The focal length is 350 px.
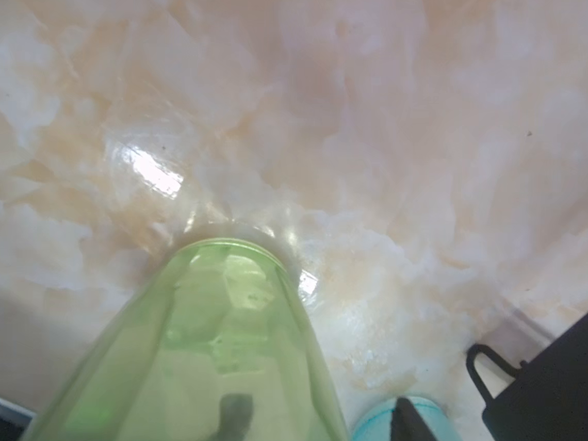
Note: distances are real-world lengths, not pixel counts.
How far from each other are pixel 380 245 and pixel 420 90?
0.059 metres

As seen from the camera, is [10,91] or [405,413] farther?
[10,91]

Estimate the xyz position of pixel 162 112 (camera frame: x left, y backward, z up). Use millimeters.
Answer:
(44, -120, 34)

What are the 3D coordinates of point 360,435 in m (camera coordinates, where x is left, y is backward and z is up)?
(-0.036, -0.182, -0.107)

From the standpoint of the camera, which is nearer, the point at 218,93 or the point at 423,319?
the point at 218,93

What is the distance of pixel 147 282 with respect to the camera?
14.4 cm

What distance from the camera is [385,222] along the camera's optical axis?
5.57 inches

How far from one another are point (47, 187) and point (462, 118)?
0.499 feet

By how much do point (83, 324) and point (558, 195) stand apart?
0.209 m

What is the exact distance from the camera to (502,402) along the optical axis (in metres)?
0.148

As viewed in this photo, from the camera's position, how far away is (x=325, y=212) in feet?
0.454

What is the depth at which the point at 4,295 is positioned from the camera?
14.4 cm

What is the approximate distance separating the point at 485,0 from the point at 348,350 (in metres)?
0.145

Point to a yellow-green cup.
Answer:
[210, 366]

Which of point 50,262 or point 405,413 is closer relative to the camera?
point 405,413

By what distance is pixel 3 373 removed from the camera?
0.523 ft

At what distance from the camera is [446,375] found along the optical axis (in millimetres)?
180

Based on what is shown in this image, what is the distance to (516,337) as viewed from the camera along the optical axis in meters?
0.172
